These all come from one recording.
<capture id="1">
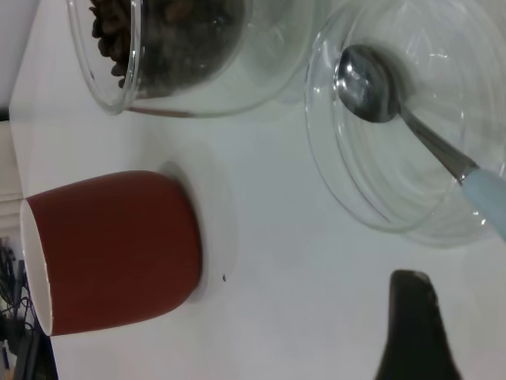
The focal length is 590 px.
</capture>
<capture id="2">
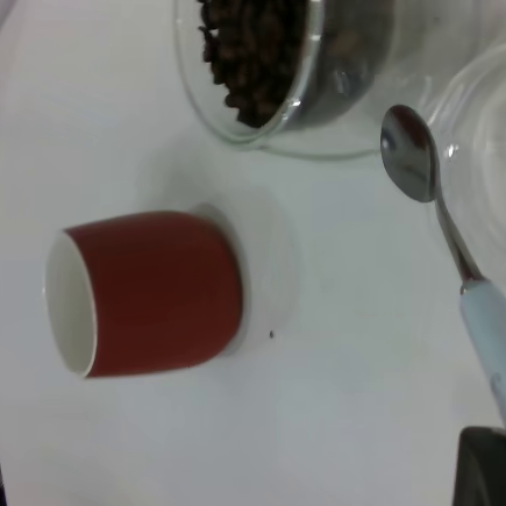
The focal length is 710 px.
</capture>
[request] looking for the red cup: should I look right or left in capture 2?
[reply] left
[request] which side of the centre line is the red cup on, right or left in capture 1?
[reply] left
